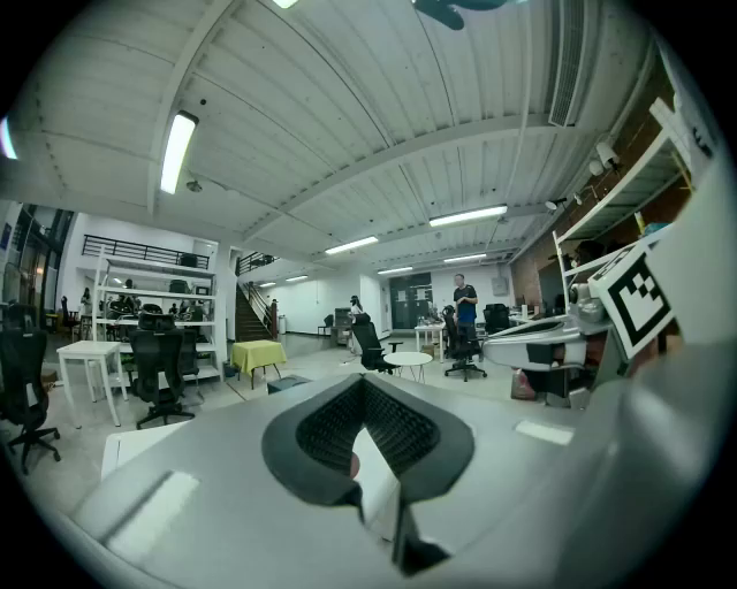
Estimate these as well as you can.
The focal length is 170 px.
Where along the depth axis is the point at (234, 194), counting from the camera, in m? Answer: It's about 1.695 m away.
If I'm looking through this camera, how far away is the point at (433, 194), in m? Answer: Estimated at 2.426 m.
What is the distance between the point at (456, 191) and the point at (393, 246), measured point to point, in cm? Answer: Close to 242.3 cm.
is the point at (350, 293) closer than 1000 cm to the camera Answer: Yes.
